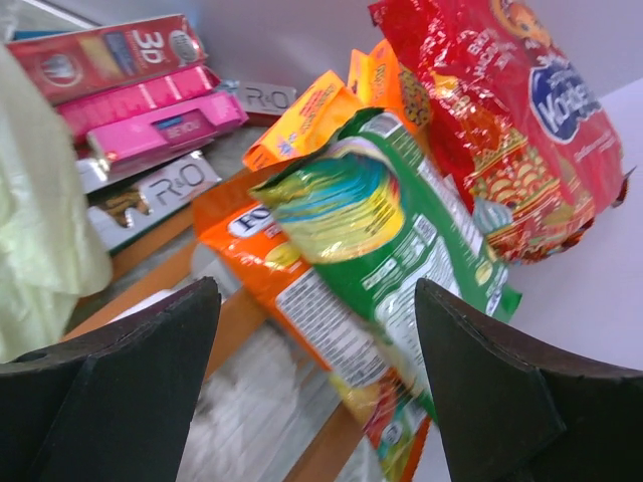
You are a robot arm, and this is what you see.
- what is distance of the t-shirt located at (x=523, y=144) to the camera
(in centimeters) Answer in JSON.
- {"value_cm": null}
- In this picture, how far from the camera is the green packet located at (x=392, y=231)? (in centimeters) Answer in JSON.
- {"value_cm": 17.0}
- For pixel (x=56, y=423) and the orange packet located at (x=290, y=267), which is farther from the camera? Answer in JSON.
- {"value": "orange packet located at (x=290, y=267)"}
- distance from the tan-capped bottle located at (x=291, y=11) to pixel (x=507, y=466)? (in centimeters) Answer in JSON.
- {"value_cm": null}
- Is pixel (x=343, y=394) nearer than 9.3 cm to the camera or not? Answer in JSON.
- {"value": false}
